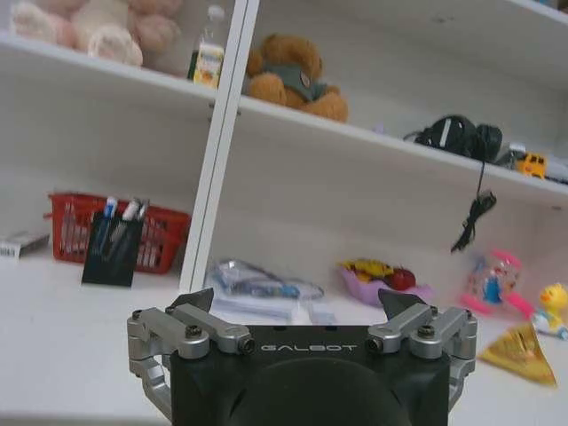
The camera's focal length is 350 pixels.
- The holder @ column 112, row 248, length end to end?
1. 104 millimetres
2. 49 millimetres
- 1
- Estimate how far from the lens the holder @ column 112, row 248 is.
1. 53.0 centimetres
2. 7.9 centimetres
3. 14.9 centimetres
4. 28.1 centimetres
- 1
